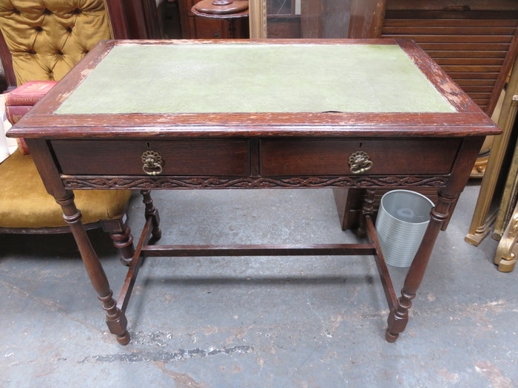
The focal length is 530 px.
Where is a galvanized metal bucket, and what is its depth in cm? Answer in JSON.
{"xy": [402, 225], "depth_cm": 169.6}
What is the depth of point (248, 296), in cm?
169.2
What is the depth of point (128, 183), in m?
1.228
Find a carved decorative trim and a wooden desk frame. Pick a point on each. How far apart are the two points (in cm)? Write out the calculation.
Carved decorative trim: at (246, 182), depth ~ 122.2 cm
Wooden desk frame: at (257, 150), depth ~ 116.9 cm
Difference in the image plane ~ 7.3 cm
Depth difference = 122.2 - 116.9 = 5.3 cm
Distance = sqrt(difference in the image plane**2 + depth difference**2) = sqrt(7.3**2 + 5.3**2) = 9.0 cm
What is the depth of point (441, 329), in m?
1.576
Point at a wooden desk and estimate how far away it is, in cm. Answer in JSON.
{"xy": [253, 135], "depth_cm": 110.8}
